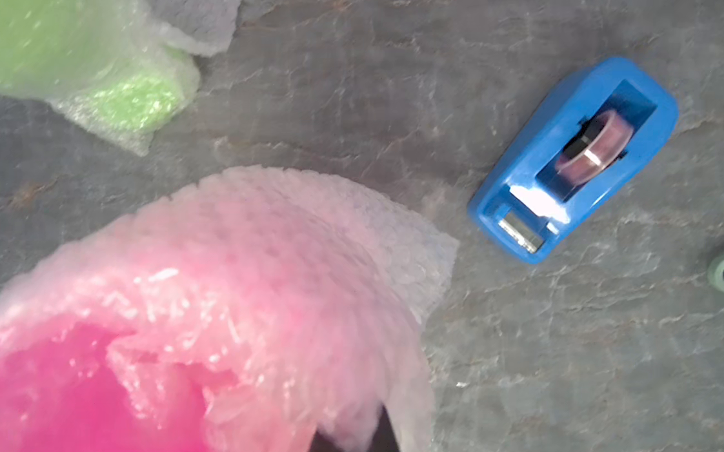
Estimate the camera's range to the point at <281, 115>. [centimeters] 30 centimeters or so.
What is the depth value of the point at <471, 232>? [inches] 12 inches, roughly.
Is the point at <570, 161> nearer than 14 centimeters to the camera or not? No.
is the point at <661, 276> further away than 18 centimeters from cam Yes.
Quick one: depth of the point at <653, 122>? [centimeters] The camera is 24 centimeters from the point at <653, 122>.
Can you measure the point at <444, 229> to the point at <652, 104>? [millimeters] roughly 134 millimeters
